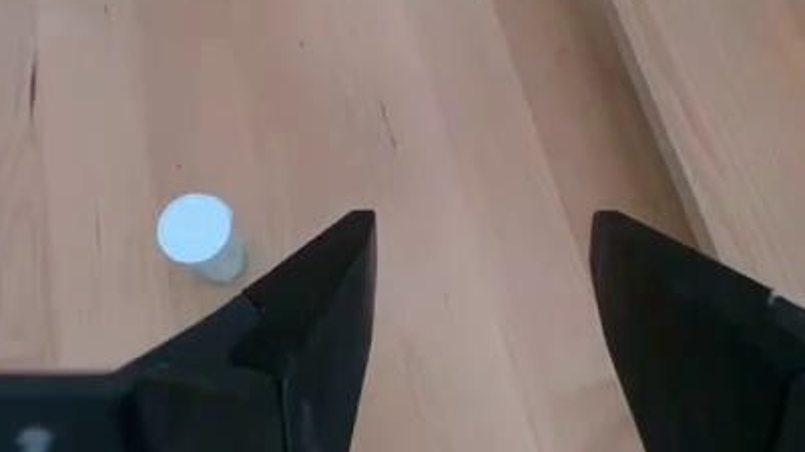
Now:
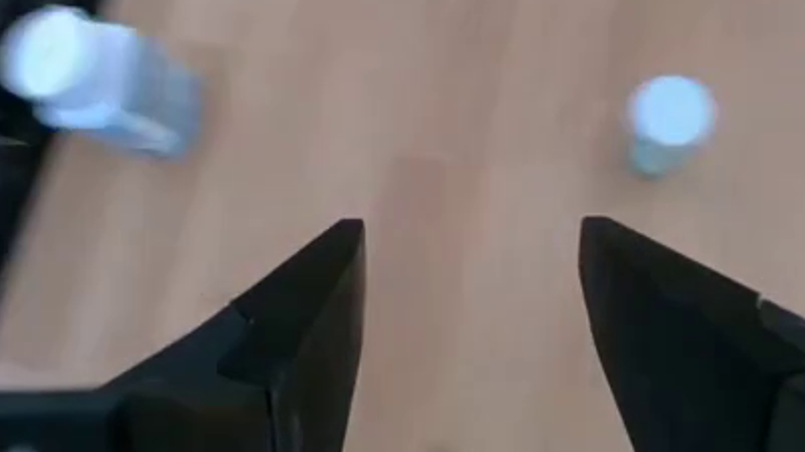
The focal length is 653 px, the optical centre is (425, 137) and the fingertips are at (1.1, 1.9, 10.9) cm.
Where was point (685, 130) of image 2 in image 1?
[210, 243]
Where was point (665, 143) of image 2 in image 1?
[194, 262]
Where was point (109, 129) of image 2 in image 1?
out of view
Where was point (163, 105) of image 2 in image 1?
out of view
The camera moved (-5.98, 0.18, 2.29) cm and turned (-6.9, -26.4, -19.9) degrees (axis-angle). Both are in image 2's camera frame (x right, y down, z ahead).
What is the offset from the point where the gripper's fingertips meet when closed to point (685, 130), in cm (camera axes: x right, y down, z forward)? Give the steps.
Same point in image 1: (210, 243)
Lens distortion: small
Corrected for the turn = (210, 243) rotated by (6.9, 26.4, 19.9) degrees = (505, 136)
Disparity in x = 505 - 685 = -180 px
Pixels from centre = 505 - 425 = 80 px
Depth = (focal length * move right - pixels from centre * move ahead) / disparity = (653 * (-5.98) - 80 * 2.29) / (-180) = (-3904.94 - 183.2) / (-180) = -4088.14 / (-180) = 22.7 cm
Right of the camera = (x - centre x) * depth / focal length = (685 - 425) * 22.7 / 653 = 9.0 cm
Down from the camera = (y - centre y) * depth / focal length = (130 - 137) * 22.7 / 653 = -0.2 cm
Offset = (right, down, depth) - fingertips = (9.0, -0.2, 22.7) - (1.1, 1.9, 10.9) = (7.9, -2.1, 11.8) cm
Between the fingers? no
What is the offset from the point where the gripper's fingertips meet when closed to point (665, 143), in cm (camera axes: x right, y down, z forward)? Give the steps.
Same point in image 1: (194, 262)
Lens distortion: small
Corrected for the turn = (194, 262) rotated by (6.9, 26.4, 19.9) degrees = (486, 148)
Disparity in x = 486 - 665 = -179 px
Pixels from centre = 486 - 425 = 61 px
Depth = (focal length * move right - pixels from centre * move ahead) / disparity = (653 * (-5.98) - 61 * 2.29) / (-179) = (-3904.94 - 139.69) / (-179) = -4044.63 / (-179) = 22.6 cm
Right of the camera = (x - centre x) * depth / focal length = (665 - 425) * 22.6 / 653 = 8.3 cm
Down from the camera = (y - centre y) * depth / focal length = (143 - 137) * 22.6 / 653 = 0.2 cm
Offset = (right, down, depth) - fingertips = (8.3, 0.2, 22.6) - (1.1, 1.9, 10.9) = (7.2, -1.7, 11.7) cm
Between the fingers? no
